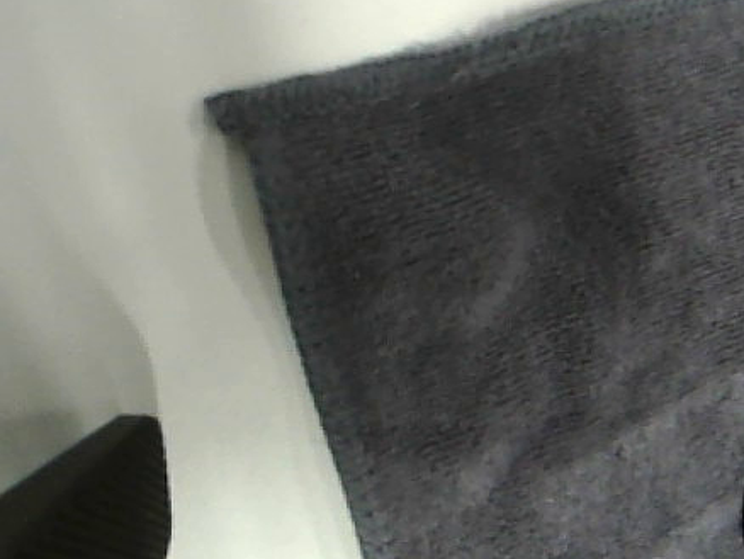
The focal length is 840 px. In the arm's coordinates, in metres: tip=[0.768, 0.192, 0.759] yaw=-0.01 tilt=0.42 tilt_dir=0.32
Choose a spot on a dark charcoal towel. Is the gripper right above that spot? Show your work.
Dark charcoal towel: pixel (595, 231)
Going straight down, the gripper lands at: (387, 394)
Offset right in the image ≈ 0.044 m
Offset up in the image ≈ 0.026 m
Image right, in the arm's axes = (cos(yaw), sin(yaw)) = (cos(-0.01), sin(-0.01)) = (1.000, -0.010)
Image up, in the arm's axes = (-sin(yaw), cos(yaw)) = (0.010, 1.000)
Move = offset right × image right + offset up × image up = 0.044 × (1.000, -0.010) + 0.026 × (0.010, 1.000) = (0.044, 0.026) m
Goal = tip + move = (0.768, 0.192) + (0.044, 0.026) = (0.812, 0.218) m
Length of the move = √(0.044² + 0.026²) = 0.051 m
Lined up (within 0.02 m)? 0.051 ≥ 0.02, so no
